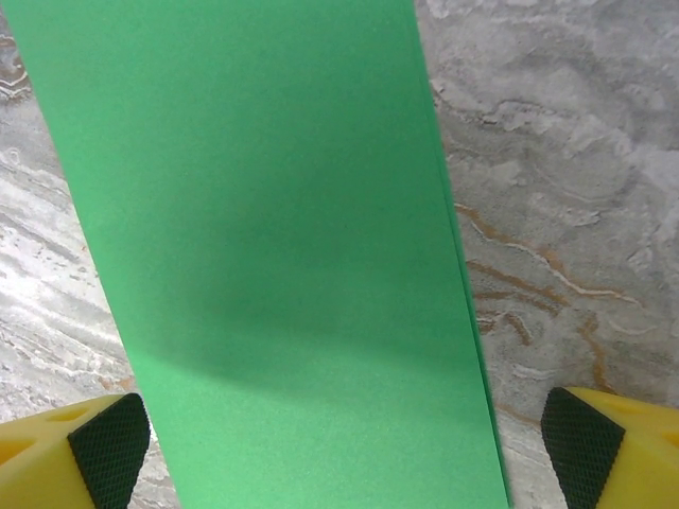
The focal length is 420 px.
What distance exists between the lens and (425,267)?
0.093 metres

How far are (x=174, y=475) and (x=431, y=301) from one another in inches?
3.94

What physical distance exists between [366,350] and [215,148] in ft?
0.199

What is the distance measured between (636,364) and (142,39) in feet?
0.433

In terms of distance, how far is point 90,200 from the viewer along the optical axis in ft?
0.366

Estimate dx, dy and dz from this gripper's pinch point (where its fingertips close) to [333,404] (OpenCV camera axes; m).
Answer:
(-0.003, 0.004, 0.015)

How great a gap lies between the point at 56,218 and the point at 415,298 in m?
0.102

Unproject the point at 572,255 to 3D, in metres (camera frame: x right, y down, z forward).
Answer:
(0.048, 0.000, 0.085)

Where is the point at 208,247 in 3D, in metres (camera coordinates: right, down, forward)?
(-0.034, -0.002, 0.106)

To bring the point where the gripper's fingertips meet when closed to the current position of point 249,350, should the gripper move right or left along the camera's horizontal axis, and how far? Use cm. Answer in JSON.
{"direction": "left", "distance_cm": 2.5}

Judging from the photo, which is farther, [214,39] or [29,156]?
[29,156]

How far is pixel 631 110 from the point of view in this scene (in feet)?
0.249

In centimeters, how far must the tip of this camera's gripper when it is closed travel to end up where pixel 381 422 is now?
1.7

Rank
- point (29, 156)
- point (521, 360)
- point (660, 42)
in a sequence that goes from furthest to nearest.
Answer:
point (29, 156) → point (521, 360) → point (660, 42)

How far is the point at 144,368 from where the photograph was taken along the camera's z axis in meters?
0.121

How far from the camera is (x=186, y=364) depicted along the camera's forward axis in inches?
4.61

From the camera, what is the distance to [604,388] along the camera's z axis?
0.294 ft

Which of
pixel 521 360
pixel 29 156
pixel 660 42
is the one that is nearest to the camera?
pixel 660 42

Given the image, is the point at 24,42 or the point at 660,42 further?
the point at 24,42

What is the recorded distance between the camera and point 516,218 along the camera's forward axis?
86mm

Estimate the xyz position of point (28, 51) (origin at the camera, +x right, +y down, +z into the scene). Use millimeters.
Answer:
(-80, -52, 105)

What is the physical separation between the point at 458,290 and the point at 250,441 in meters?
0.074

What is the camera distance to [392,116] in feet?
0.284

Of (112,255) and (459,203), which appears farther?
(112,255)

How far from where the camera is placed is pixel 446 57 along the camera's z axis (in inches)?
3.21

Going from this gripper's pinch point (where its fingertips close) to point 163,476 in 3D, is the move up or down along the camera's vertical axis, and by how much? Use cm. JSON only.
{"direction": "down", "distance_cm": 3.5}
